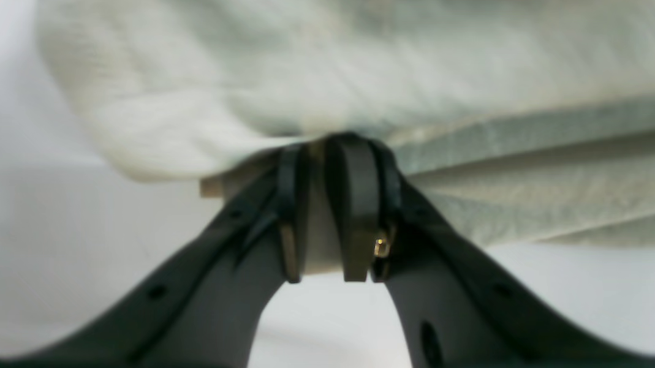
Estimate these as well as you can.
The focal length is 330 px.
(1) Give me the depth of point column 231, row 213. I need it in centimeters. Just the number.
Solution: 8.4
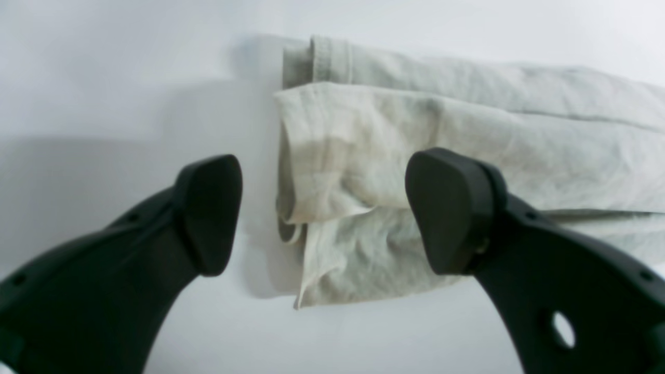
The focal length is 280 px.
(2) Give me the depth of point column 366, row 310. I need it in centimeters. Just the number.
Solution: 17.0
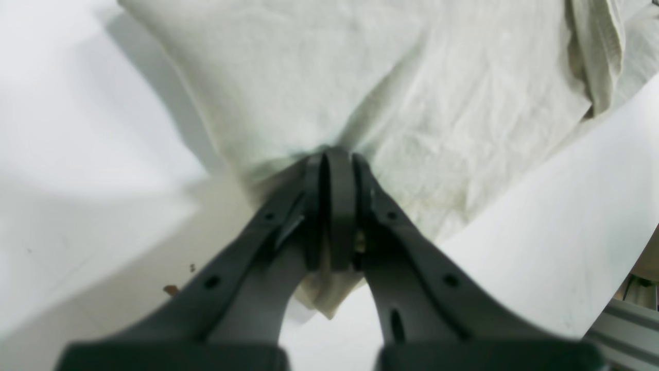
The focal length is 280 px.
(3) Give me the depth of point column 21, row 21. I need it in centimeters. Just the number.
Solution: 8.3
